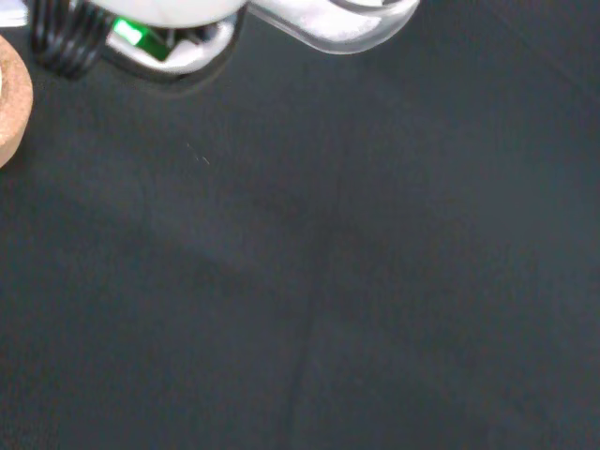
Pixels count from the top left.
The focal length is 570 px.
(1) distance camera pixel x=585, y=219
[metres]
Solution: 0.590 m.
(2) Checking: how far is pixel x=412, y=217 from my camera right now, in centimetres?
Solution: 44.5 cm.
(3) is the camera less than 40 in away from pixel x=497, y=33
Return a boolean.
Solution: True
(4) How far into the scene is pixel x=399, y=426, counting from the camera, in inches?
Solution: 14.6 in.
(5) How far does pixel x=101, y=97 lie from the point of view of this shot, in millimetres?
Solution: 331 mm.
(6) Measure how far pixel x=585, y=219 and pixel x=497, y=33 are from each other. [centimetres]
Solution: 21.9 cm.
